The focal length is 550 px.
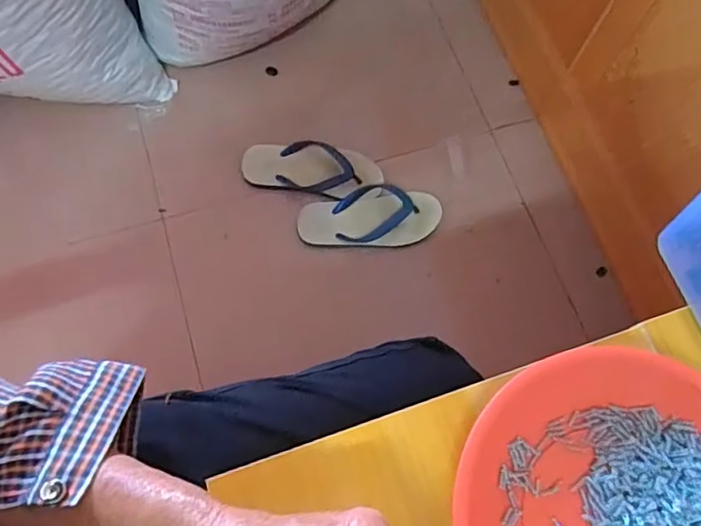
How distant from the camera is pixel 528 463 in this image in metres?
0.332

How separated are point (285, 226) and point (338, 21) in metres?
0.531

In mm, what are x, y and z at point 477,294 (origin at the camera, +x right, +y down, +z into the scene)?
(214, 53, 923)

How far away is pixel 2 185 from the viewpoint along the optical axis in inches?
36.08

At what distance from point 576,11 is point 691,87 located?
260 millimetres

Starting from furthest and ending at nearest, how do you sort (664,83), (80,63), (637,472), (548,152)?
(548,152), (80,63), (664,83), (637,472)

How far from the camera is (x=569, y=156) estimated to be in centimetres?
95.7

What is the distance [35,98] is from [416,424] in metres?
0.862

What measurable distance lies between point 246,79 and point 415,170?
35.0 cm

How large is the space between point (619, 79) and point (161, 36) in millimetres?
716

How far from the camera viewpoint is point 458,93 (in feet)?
3.312

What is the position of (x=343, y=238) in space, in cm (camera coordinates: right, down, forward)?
(-1.1, -3.9, 88.8)

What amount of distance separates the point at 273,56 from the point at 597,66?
0.550 m

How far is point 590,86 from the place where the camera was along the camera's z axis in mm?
845

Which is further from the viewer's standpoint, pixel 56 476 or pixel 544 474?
pixel 544 474

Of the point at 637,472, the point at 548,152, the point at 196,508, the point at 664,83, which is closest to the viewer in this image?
the point at 196,508

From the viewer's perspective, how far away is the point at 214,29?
0.871m

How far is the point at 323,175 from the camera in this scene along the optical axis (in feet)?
2.946

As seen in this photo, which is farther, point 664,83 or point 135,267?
point 135,267

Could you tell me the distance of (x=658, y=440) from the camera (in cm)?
33.4

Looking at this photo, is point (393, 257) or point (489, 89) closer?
point (393, 257)

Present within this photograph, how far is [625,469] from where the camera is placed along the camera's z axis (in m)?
0.329

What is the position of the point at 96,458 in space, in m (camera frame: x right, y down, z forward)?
(-0.141, 0.109, 0.305)
